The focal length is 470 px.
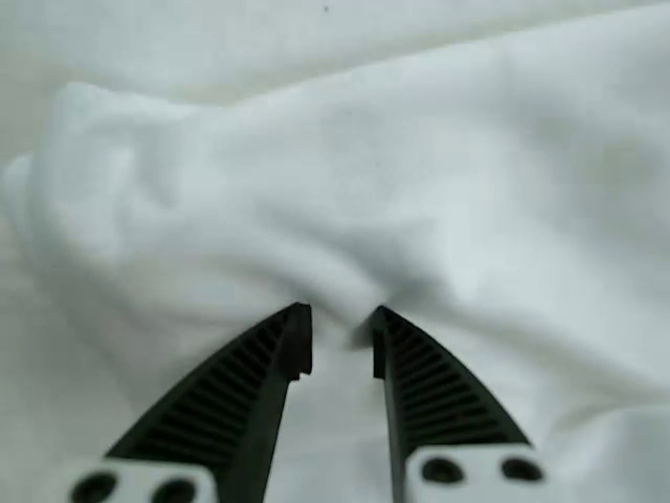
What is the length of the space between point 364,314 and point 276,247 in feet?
0.100

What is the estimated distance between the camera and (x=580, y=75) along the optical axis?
0.119 metres

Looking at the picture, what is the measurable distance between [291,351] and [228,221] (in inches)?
1.40

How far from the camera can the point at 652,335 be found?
5.14 inches

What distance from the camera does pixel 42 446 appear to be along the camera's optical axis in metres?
0.142

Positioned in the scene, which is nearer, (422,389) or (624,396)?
(422,389)

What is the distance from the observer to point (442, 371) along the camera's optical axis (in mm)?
97

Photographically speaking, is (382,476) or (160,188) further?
(382,476)

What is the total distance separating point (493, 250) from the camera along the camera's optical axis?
12.6 centimetres

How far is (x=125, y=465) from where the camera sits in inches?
2.80

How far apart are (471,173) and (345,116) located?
0.117 feet

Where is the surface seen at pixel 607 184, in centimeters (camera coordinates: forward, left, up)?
(12.2, -7.0, 1.7)

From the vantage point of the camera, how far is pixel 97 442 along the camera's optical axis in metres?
0.142

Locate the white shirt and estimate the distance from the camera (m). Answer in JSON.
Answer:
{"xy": [397, 177], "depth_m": 0.118}

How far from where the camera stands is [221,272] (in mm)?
122

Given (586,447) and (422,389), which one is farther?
(586,447)

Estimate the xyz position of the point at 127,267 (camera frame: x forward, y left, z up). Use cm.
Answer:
(11.6, 5.1, -0.4)

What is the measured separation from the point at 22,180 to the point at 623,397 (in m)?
0.169
